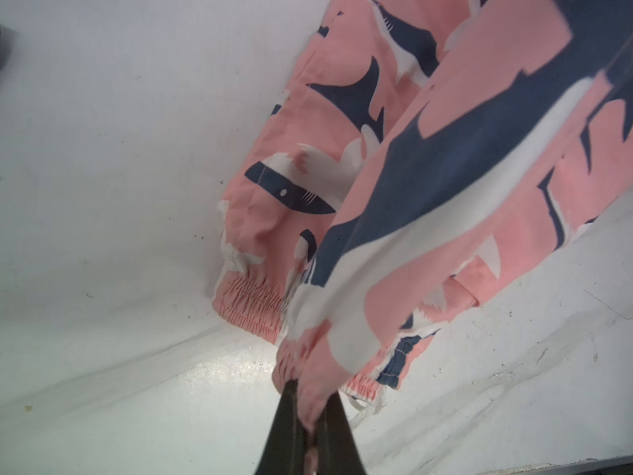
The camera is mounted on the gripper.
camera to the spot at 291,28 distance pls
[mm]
191 millimeters
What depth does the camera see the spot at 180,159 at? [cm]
16.4 centimeters
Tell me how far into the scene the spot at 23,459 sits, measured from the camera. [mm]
136 millimeters
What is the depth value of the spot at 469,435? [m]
0.253 meters
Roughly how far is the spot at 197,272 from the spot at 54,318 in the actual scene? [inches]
3.1 inches
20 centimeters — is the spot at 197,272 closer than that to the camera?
yes
